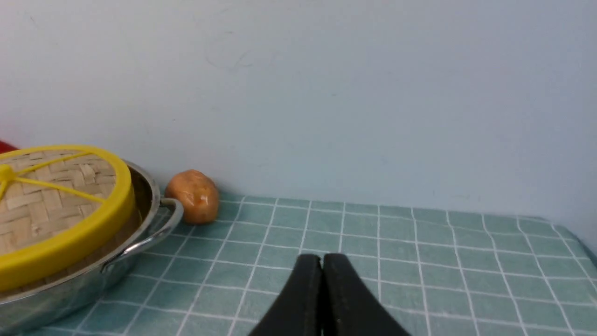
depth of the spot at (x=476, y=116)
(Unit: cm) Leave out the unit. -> 50.4
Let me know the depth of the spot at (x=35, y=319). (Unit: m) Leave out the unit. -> 0.375
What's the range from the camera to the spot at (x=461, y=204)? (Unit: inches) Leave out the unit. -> 22.6
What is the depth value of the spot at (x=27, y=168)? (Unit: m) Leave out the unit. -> 0.433
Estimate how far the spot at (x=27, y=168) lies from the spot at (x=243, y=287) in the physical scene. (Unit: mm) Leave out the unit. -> 252
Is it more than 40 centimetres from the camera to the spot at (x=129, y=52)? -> Yep.
